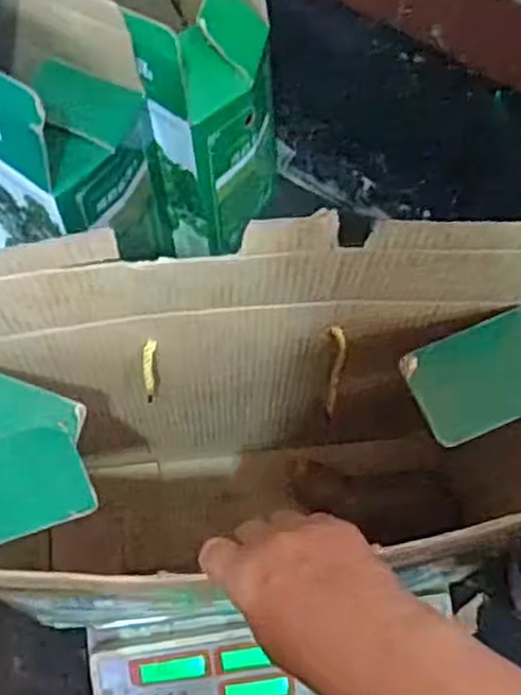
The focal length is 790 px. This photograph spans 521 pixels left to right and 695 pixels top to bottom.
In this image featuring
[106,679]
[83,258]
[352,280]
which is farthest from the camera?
[106,679]

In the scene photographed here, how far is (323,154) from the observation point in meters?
0.891

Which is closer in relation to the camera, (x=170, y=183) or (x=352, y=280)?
(x=352, y=280)

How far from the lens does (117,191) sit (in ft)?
2.302

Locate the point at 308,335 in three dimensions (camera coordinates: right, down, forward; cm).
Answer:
(3.2, -0.8, 53.5)

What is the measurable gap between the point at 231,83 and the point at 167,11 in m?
0.137

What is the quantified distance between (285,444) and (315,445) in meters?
0.028

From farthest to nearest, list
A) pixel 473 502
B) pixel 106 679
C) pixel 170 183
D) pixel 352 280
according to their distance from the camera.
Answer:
pixel 170 183
pixel 106 679
pixel 473 502
pixel 352 280

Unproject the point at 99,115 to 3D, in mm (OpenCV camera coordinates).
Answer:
(-156, -225, 774)

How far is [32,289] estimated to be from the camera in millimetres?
433

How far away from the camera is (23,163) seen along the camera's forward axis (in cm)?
62.7

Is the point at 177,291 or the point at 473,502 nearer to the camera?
the point at 177,291

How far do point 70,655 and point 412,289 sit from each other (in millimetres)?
482

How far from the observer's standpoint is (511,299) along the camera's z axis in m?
0.486

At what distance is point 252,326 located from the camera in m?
0.513

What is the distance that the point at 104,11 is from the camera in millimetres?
624

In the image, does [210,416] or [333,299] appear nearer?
[333,299]

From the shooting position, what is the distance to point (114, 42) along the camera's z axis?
643 millimetres

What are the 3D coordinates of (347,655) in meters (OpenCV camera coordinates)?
(0.039, 0.137, 0.351)

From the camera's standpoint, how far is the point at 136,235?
78.5 cm

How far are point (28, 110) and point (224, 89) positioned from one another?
0.597ft

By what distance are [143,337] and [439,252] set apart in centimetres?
19.2

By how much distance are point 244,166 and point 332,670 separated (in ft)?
1.814
